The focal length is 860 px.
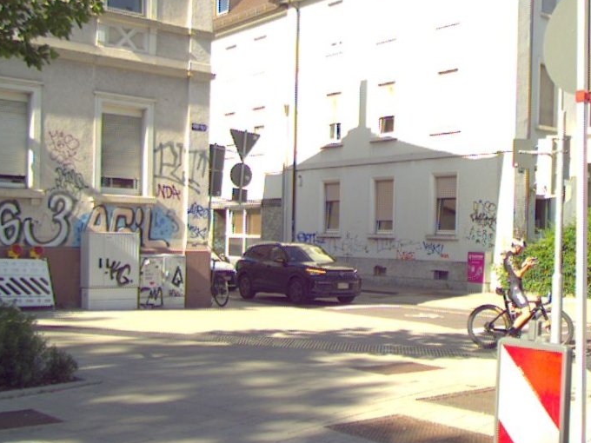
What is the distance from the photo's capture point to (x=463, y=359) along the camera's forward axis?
11.5m

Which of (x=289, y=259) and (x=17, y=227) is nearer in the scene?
(x=17, y=227)

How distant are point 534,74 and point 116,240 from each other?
15928 mm

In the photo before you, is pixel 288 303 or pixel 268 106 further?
pixel 268 106

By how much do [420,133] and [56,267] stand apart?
16.7 meters

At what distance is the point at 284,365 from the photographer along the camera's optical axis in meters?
10.2

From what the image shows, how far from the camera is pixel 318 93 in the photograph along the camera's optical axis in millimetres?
35448

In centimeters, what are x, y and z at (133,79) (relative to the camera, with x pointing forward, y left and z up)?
(1831, 341, 288)

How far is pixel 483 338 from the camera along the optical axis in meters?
14.4

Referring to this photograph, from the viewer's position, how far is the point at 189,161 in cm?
1915

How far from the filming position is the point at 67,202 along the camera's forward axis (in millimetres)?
17317

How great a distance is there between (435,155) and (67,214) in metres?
15.9

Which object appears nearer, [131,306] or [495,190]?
[131,306]

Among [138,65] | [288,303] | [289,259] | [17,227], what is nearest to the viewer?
[17,227]

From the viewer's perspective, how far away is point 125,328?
13.4m

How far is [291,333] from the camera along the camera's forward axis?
13.8 m

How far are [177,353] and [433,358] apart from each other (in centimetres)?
341

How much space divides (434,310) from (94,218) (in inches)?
320

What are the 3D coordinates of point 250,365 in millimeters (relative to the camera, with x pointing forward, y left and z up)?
(10034, 522, -1620)

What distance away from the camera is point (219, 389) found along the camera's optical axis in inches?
336

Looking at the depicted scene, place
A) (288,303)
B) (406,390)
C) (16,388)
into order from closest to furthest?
(16,388), (406,390), (288,303)

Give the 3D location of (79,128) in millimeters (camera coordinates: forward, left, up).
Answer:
(17517, 4357, 1813)

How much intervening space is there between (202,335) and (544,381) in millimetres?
5381
